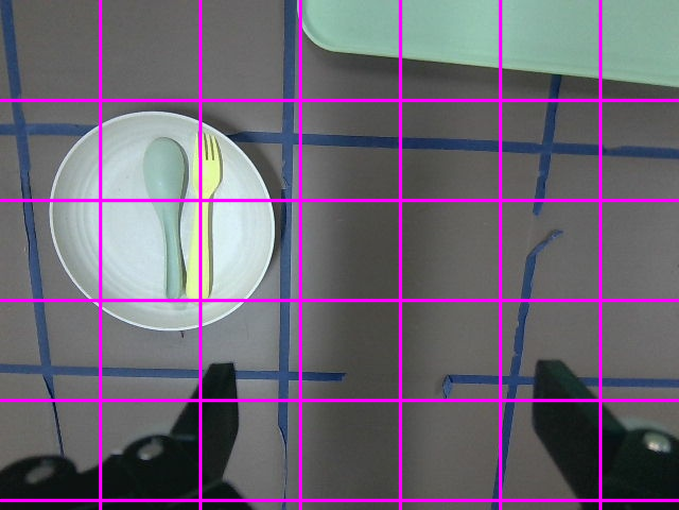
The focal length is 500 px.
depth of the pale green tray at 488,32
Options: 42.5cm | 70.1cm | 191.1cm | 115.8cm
42.5cm
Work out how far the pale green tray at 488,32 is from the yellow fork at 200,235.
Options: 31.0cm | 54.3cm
31.0cm
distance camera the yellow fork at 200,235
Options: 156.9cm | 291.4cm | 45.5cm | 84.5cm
45.5cm
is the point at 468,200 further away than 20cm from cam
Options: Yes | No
Yes
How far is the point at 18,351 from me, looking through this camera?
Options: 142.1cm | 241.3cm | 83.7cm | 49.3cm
49.3cm
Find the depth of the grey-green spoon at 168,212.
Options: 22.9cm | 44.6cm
44.6cm
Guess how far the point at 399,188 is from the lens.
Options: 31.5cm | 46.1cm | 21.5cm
46.1cm
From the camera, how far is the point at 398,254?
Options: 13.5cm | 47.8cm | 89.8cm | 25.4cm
47.8cm
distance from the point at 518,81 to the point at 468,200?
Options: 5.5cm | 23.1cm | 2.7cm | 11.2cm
11.2cm
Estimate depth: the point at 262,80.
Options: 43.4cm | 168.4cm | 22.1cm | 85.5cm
43.4cm
